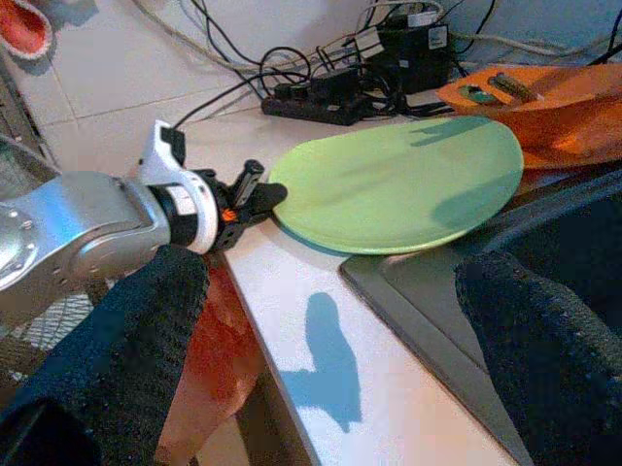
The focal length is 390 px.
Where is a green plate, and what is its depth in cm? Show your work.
Location: (396, 188)
Endpoints: (277, 207), (522, 170)
Span in the image = √((522 - 277)² + (207 - 170)²) = 248 px
Physical span ≈ 20.9 cm
Distance from the camera = focal length · physical span / span in the image = 390 · 20.9 / 248 = 32.9 cm
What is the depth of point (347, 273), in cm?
26.8
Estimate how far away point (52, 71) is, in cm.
67.1
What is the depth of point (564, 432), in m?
0.07
